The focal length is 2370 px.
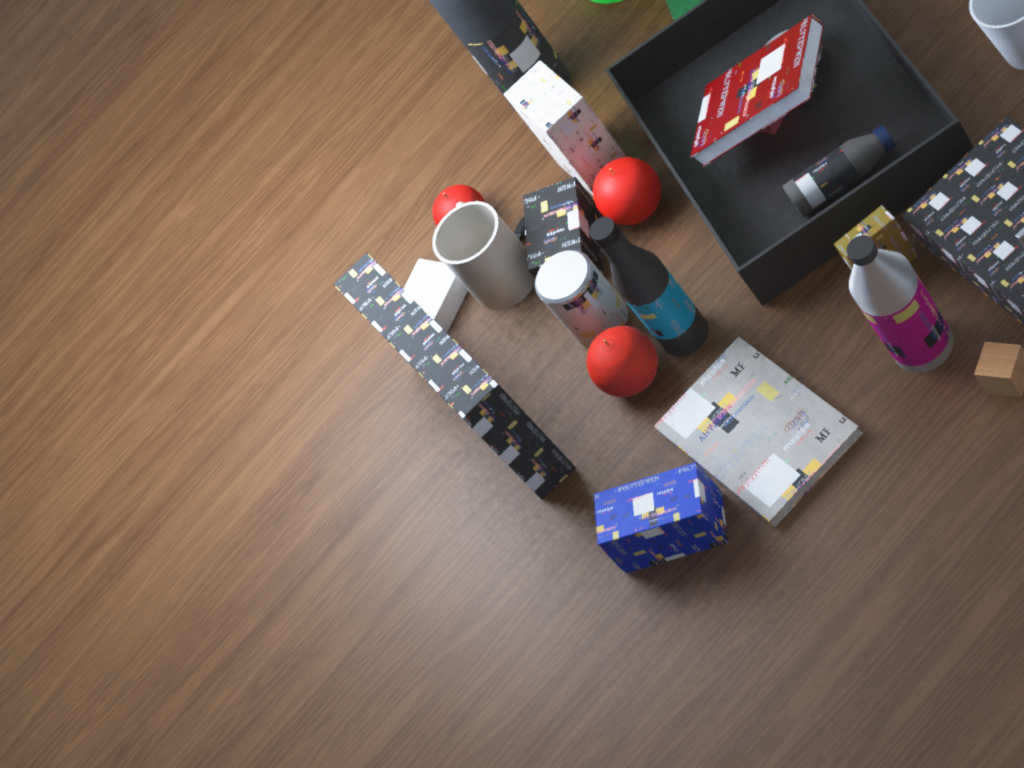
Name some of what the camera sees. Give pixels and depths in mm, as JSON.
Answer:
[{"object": "box", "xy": [436, 291], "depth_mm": 2958}, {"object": "bottle", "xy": [837, 170], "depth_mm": 2747}]

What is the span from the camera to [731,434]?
8.727 ft

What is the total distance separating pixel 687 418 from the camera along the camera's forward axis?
270.0cm

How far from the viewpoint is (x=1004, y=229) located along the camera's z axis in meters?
2.58

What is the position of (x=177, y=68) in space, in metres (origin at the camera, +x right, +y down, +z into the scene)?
(-0.492, -0.464, 3.482)

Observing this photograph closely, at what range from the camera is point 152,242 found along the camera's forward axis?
331.1 centimetres

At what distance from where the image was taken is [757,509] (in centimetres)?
259.3

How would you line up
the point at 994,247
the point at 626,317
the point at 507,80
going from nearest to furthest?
the point at 994,247
the point at 626,317
the point at 507,80

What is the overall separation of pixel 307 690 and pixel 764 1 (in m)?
1.03

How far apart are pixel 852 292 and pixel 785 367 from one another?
199 millimetres

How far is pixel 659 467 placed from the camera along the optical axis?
106.44 inches

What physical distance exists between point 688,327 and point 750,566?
1.022 ft

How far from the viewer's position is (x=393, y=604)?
2783 mm

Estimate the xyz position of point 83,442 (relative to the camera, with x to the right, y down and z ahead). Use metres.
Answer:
(-0.574, 0.078, 3.171)

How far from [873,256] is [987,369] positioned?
182mm

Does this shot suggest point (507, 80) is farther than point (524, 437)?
Yes

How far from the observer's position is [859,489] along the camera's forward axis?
8.410ft

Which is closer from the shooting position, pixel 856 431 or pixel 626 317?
pixel 856 431
